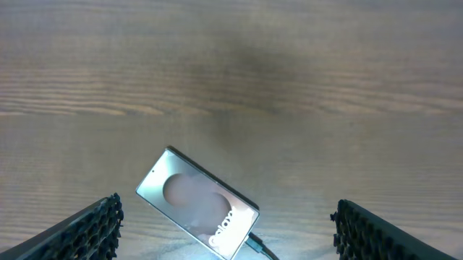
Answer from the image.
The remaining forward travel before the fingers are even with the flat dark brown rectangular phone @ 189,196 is 18.0 cm.
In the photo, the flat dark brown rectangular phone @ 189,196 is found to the left of the gripper.
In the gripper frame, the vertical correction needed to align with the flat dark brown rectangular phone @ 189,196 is 15.3 cm down.
